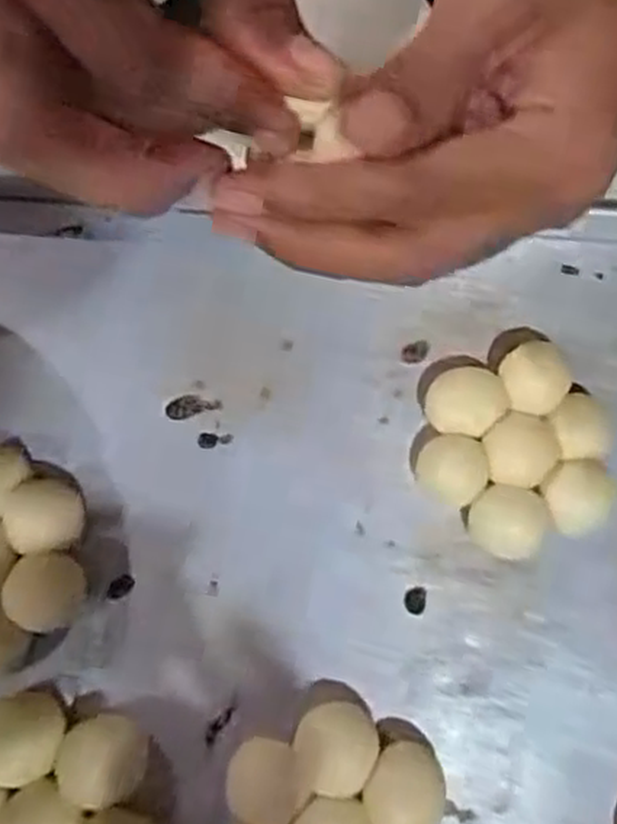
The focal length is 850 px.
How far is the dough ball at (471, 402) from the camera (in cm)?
46.2
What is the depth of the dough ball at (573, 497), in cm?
45.2
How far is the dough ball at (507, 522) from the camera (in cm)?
44.5
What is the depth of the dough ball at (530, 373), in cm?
46.5
